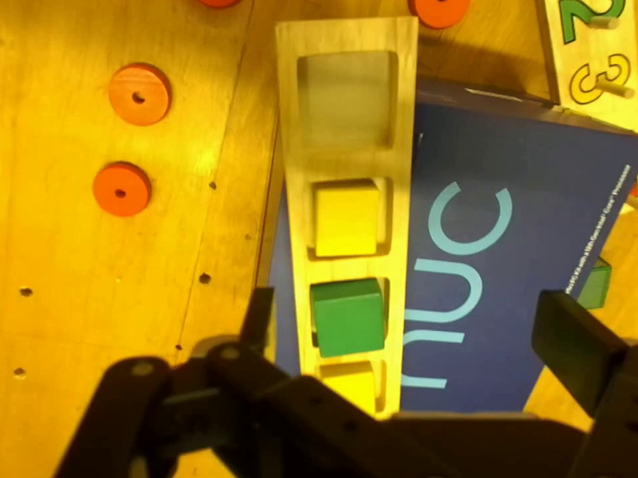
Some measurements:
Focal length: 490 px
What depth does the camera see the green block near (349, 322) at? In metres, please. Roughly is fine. Its depth is about 0.23 metres.
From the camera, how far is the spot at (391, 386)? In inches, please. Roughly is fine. I'd say 11 inches.
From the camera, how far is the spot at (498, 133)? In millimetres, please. Its depth is about 224 millimetres.
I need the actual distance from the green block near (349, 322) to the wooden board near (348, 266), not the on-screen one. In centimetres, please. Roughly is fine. Estimated: 3 centimetres.
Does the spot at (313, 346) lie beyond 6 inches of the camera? yes
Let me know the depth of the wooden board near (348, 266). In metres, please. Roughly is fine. Roughly 0.23 metres.
